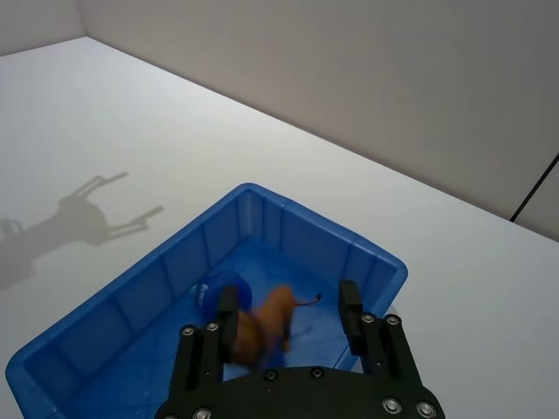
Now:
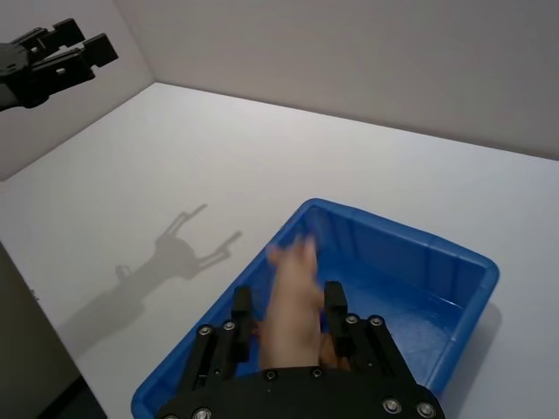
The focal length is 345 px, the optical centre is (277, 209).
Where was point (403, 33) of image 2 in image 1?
[354, 54]
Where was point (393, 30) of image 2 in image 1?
[347, 48]
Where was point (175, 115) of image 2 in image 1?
[106, 75]
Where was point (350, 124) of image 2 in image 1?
[289, 127]
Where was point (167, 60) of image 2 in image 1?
[106, 15]
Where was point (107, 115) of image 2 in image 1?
[18, 53]
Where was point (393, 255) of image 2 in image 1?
[316, 249]
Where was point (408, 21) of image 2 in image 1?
[361, 44]
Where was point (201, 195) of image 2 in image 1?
[123, 162]
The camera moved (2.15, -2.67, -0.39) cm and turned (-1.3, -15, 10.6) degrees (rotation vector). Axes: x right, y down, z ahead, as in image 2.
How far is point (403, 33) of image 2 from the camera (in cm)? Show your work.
Same point in image 1: (354, 54)
Lens distortion: small
With the camera's turn undone = (354, 54) rotated by (1.3, 15, -10.6) degrees = (423, 9)
Shift in y = 9 − 33 = -24 px
Pixels from centre = 9 − 209 = -200 px
Depth = (focal length × move down − pixels from centre × move ahead) / shift = (345 × (-2.67) − (-200) × (-0.39)) / (-24) = (-921.15 − 78) / (-24) = -999.15 / (-24) = 41.6 cm
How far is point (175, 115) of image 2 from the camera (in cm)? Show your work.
Same point in image 1: (106, 75)
Lens distortion: small
With the camera's turn undone = (106, 75) rotated by (1.3, 15, -10.6) degrees = (187, 102)
Shift in y = 102 − 115 = -13 px
Pixels from centre = 102 − 209 = -107 px
Depth = (focal length × move down − pixels from centre × move ahead) / shift = (345 × (-2.67) − (-107) × (-0.39)) / (-13) = (-921.15 − 41.73) / (-13) = -962.88 / (-13) = 74.1 cm
